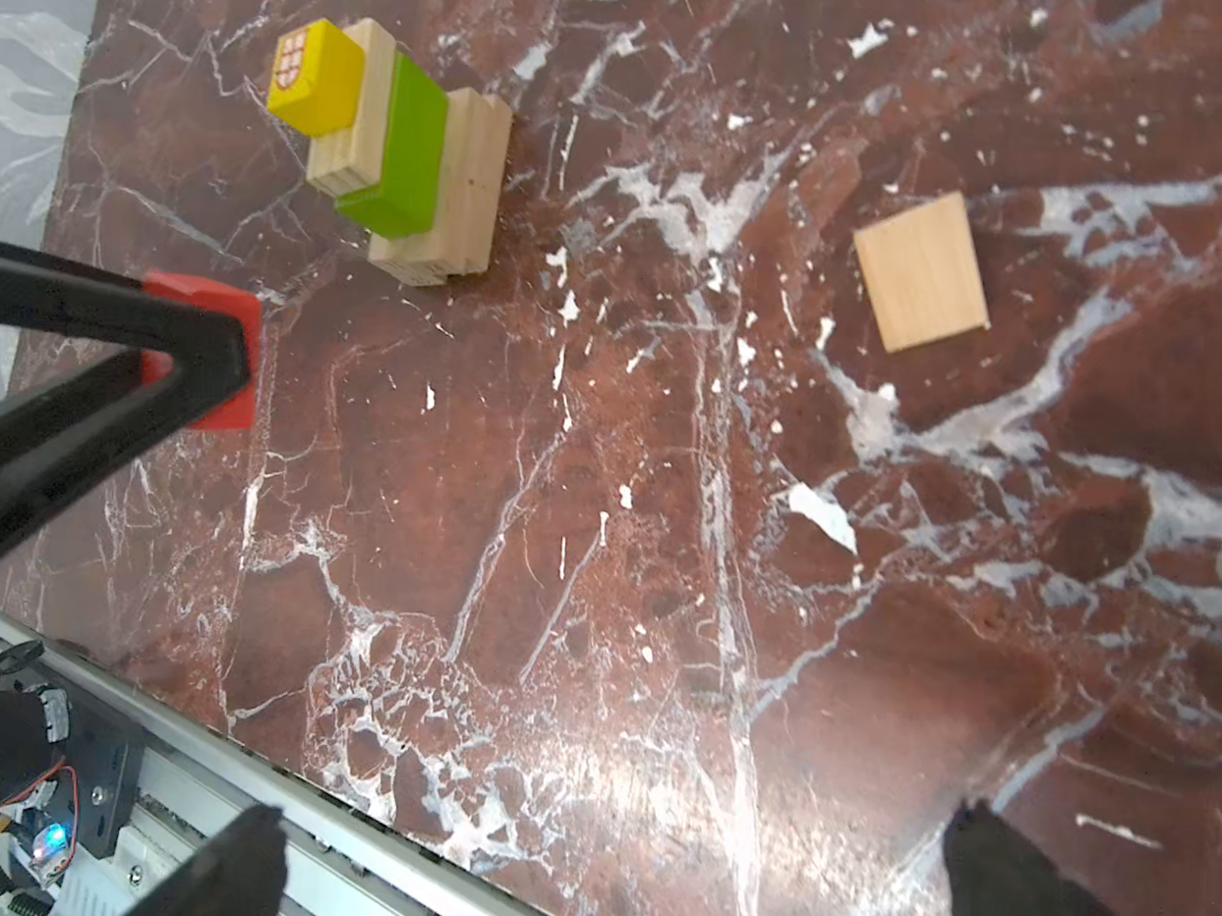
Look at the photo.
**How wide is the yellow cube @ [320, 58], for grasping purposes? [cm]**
Measured across, the yellow cube @ [320, 58] comes to 3.2 cm.

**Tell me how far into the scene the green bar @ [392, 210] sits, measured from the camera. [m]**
From where the picture was taken, the green bar @ [392, 210] is about 0.282 m away.

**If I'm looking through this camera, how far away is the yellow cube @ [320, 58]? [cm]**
The distance from the camera to the yellow cube @ [320, 58] is 24.6 cm.

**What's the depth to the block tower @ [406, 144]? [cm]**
The block tower @ [406, 144] has a depth from the camera of 28.1 cm.

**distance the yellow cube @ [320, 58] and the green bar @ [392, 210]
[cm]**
The green bar @ [392, 210] lies at a distance from the yellow cube @ [320, 58] of about 5.6 cm.

